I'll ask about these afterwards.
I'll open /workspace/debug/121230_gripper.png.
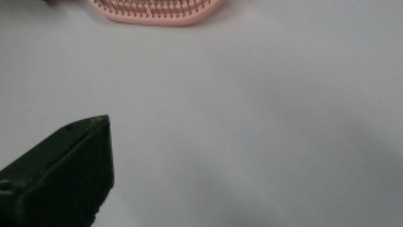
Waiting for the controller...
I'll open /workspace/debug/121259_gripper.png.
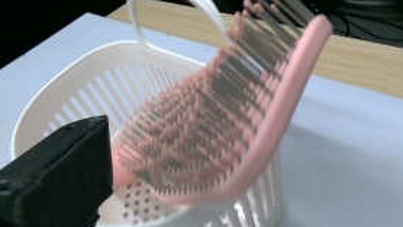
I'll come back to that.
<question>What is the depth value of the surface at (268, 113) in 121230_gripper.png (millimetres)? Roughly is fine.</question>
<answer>170</answer>
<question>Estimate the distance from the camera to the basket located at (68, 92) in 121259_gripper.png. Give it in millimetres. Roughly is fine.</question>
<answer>231</answer>
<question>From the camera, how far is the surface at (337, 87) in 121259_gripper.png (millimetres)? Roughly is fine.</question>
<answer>282</answer>
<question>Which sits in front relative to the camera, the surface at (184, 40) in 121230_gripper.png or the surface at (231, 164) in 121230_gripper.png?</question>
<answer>surface at (231, 164) in 121230_gripper.png</answer>
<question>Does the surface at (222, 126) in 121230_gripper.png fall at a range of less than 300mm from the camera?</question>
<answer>Yes</answer>
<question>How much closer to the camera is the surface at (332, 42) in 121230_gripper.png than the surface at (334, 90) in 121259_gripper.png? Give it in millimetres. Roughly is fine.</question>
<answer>92</answer>
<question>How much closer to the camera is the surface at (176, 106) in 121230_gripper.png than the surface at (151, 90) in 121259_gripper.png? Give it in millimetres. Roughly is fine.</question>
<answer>75</answer>
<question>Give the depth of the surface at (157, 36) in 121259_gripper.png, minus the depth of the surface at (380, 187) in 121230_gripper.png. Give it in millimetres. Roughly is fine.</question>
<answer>284</answer>
